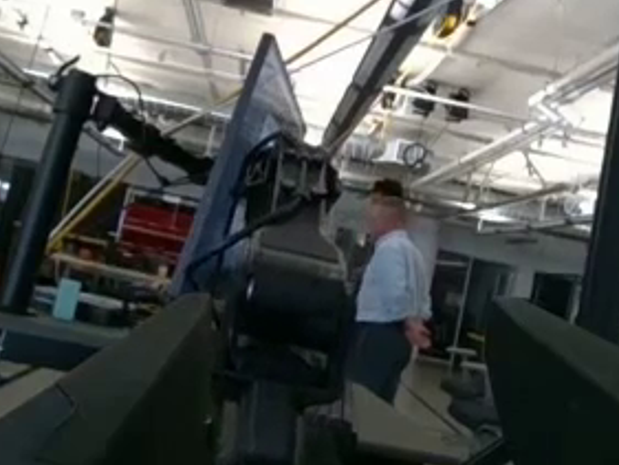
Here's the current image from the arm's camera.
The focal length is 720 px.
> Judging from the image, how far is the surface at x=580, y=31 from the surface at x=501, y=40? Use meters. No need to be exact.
The straight-line distance between the surface at x=580, y=31 and the surface at x=501, y=40 is 0.4 m.
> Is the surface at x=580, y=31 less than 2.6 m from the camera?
No
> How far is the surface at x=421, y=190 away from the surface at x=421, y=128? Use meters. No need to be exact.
The estimated distance from the surface at x=421, y=128 to the surface at x=421, y=190 is 0.4 m.
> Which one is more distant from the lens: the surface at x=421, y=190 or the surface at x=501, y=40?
When the surface at x=421, y=190 and the surface at x=501, y=40 are compared by camera distance, the farther is the surface at x=421, y=190.
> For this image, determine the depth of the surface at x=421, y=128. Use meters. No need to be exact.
Measured from the camera, the surface at x=421, y=128 is 4.7 m away.
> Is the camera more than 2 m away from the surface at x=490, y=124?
Yes
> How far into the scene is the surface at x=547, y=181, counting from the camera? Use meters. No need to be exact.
The surface at x=547, y=181 sits 4.8 m from the camera.
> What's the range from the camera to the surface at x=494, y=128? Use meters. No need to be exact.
The z-distance from the camera to the surface at x=494, y=128 is 4.7 m.
